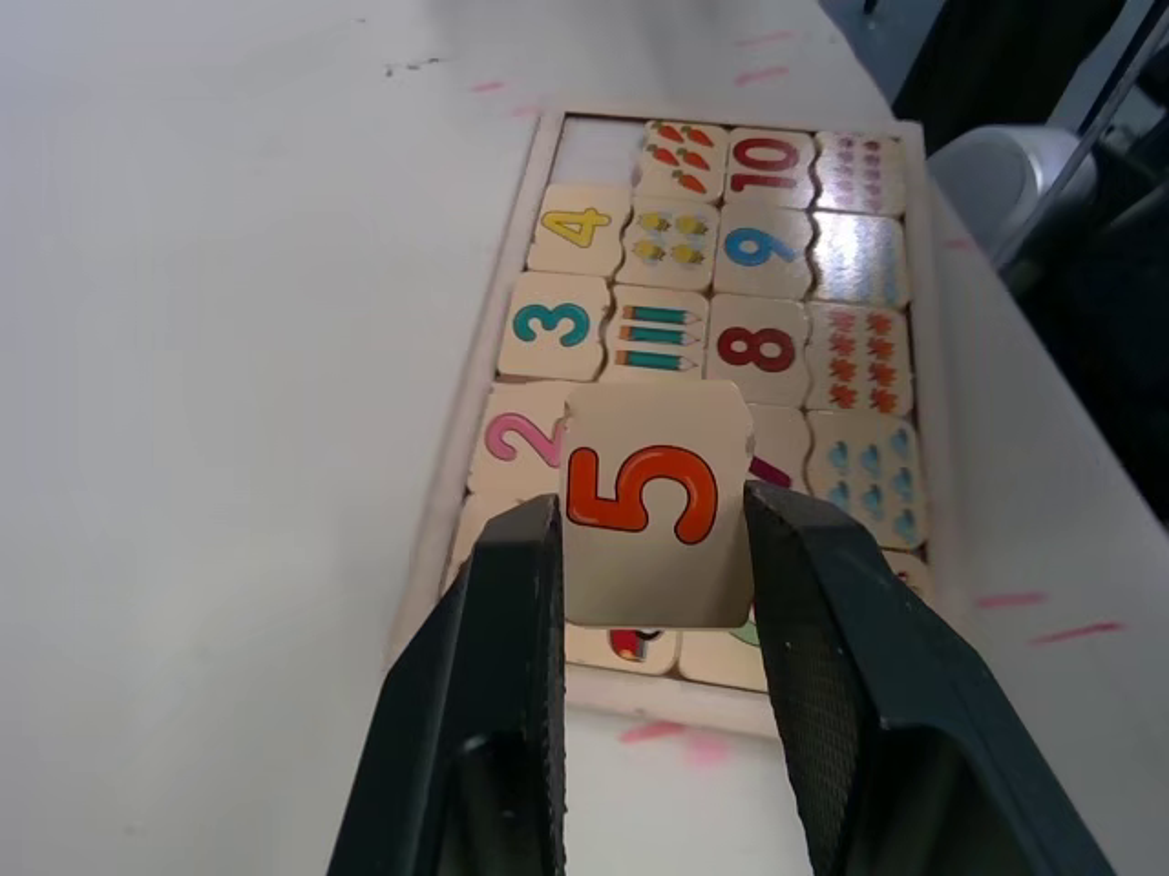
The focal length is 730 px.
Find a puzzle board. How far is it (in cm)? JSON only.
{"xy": [532, 239], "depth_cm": 23.7}
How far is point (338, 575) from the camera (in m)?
0.18
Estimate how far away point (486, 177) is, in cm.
25.2
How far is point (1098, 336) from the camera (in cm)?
20.9
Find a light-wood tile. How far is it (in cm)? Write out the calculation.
Location: (656, 504)
Edges: (655, 382), (655, 626)
Span in the image = 626 − 382 = 244 px
Actual span ≈ 3.5 cm
Depth = focal length × actual span / span in the image = 730 × 3.5 / 244 = 10.5 cm
